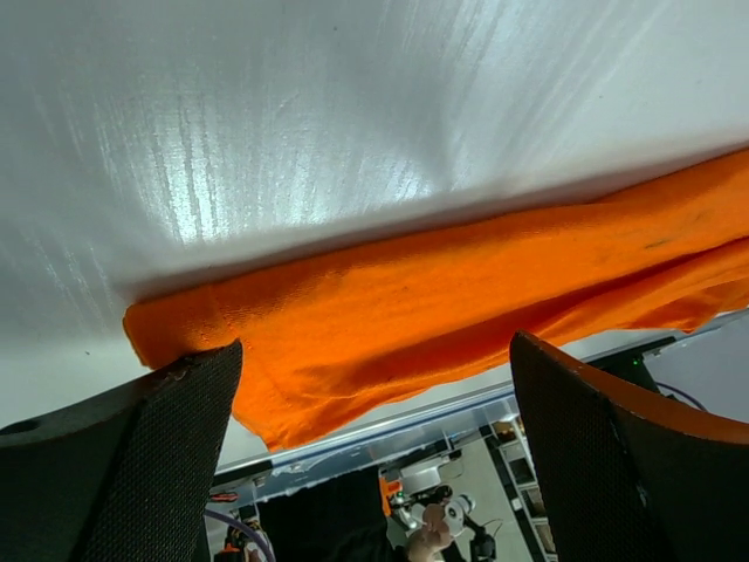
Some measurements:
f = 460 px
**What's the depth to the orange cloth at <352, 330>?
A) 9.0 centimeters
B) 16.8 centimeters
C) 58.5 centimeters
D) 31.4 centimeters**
B) 16.8 centimeters

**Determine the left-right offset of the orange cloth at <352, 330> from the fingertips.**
Left: 0.8 centimeters.

